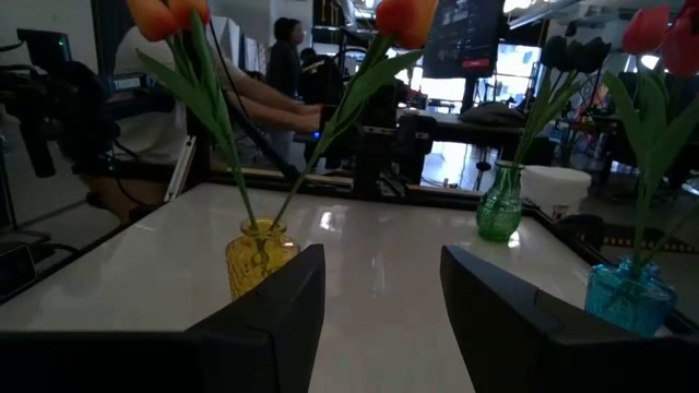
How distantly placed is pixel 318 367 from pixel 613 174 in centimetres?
508.4

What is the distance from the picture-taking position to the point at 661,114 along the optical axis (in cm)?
26.5

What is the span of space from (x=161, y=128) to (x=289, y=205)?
44.5cm

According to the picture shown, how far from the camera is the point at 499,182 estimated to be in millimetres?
610

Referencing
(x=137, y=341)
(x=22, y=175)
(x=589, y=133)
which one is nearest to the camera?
(x=137, y=341)

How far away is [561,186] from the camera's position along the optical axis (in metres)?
2.405

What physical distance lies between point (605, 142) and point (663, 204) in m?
0.931

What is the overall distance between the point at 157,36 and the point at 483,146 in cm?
110.3

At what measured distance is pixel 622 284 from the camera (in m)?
0.341

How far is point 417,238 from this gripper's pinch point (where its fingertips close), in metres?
0.499

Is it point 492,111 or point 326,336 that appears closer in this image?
point 326,336

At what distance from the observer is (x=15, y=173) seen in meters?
2.211

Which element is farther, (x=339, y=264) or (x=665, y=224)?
(x=665, y=224)

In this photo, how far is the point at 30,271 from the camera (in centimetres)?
37.2

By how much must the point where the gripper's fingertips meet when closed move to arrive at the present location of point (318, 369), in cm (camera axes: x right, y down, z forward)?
(-4.0, 13.1, 19.8)

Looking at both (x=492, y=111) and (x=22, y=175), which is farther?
(x=22, y=175)

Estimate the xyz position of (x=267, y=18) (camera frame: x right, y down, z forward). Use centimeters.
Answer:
(-123.3, -259.3, 508.1)

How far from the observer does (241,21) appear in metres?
5.042

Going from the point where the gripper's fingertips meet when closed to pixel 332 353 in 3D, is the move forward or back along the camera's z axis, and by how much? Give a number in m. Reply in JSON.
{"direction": "forward", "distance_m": 0.217}

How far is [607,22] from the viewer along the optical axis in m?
4.643

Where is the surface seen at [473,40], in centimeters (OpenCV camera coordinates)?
(39.1, -50.9, 114.2)

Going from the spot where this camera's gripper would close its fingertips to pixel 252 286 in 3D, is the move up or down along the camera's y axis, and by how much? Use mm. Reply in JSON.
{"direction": "down", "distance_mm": 63}

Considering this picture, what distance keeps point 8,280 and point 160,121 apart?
1.984 ft

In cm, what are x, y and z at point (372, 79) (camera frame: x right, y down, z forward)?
(1.3, -7.8, 23.4)

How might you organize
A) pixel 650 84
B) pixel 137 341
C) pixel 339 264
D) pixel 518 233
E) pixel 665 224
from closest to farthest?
1. pixel 137 341
2. pixel 650 84
3. pixel 339 264
4. pixel 518 233
5. pixel 665 224

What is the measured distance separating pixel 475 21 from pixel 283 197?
87.3cm

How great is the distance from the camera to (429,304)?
41.6cm
